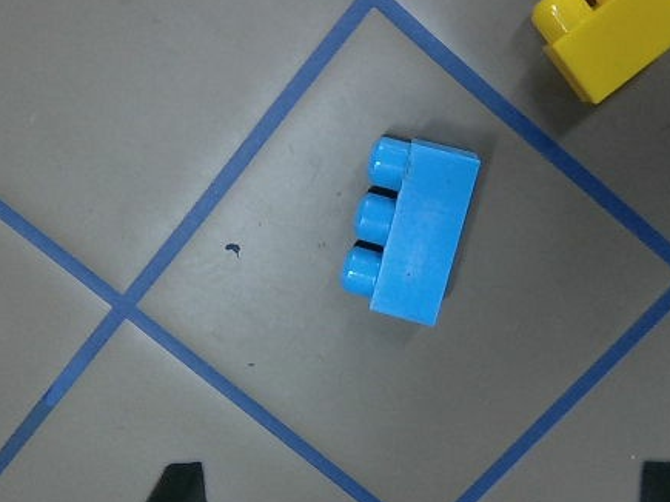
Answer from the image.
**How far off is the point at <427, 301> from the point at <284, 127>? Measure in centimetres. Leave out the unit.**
12.7

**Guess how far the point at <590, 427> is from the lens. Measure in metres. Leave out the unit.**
0.435

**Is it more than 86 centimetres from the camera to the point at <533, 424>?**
no

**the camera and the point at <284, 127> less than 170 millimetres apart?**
no

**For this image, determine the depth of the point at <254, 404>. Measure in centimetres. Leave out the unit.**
45.4

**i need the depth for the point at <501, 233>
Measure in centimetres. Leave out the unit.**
40.9

